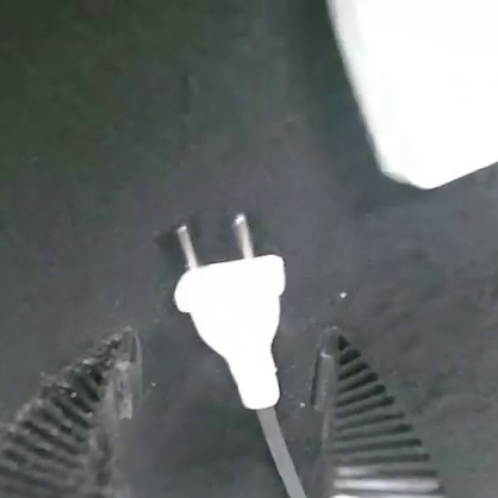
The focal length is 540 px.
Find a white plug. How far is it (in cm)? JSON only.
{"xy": [231, 298], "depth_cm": 12.6}
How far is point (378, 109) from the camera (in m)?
0.11
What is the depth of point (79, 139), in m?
0.12
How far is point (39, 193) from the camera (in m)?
0.12
